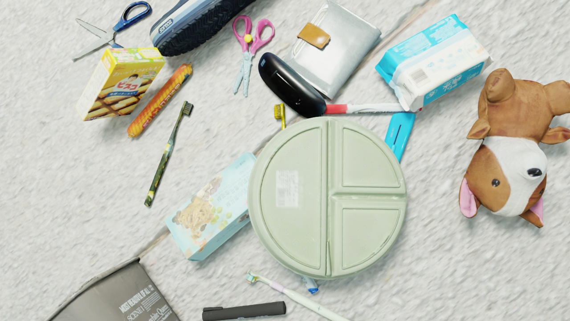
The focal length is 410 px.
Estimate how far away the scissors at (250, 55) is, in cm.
66.6
